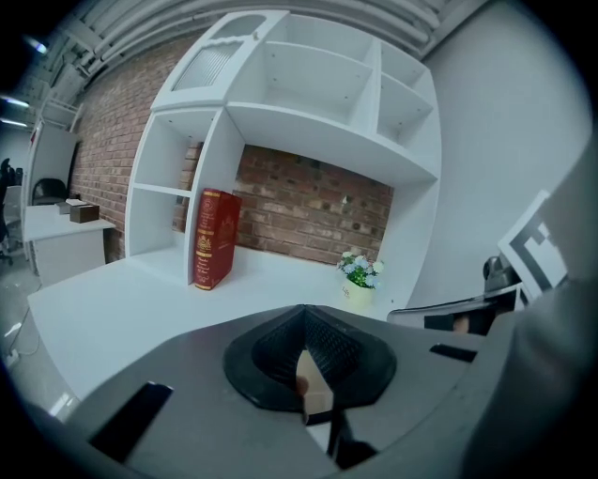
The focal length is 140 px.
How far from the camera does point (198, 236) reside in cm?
31.6

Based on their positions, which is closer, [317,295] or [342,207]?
[317,295]

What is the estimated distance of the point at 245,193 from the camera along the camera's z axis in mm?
590

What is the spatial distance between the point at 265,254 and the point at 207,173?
356 millimetres

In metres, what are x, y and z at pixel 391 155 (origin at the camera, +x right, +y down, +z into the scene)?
(0.274, -0.248, 0.336)

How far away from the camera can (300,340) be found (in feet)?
0.30

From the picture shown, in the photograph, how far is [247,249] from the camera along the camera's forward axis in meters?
0.56

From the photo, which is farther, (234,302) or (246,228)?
(246,228)

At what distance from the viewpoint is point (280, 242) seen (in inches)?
25.10

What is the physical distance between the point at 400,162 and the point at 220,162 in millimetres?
551

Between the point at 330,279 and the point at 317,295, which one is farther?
the point at 330,279

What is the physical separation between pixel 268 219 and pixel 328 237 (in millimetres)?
282

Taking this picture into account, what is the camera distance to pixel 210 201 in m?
0.30

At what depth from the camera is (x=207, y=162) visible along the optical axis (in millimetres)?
299

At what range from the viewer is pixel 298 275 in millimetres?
585

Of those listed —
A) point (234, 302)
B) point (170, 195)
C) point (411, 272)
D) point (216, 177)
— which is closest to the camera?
point (234, 302)

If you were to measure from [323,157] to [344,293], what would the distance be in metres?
0.52

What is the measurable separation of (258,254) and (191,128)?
54.2 cm

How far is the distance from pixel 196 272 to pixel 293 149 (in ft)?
1.72

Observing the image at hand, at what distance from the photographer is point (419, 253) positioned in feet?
1.28

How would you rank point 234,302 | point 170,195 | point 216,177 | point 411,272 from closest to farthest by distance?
point 234,302 < point 216,177 < point 411,272 < point 170,195

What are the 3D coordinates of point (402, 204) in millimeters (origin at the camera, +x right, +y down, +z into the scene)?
(435, -148, 509)

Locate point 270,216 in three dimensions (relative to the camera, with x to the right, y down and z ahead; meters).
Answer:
(-0.125, -0.102, 0.615)
